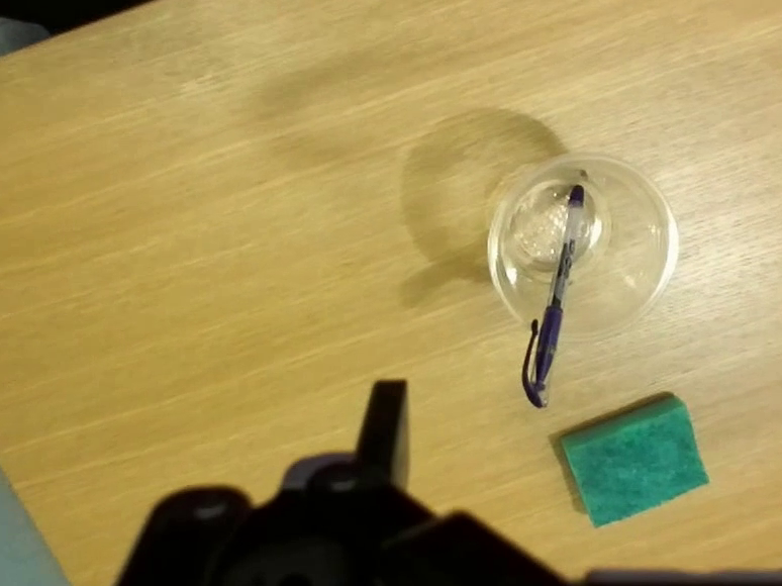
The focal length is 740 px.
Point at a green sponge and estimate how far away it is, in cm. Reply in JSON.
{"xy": [637, 468], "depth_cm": 47.3}
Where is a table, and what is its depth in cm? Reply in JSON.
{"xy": [218, 264], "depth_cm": 41.9}
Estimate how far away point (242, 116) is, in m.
0.40
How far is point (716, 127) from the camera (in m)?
0.43
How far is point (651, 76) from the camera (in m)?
0.41
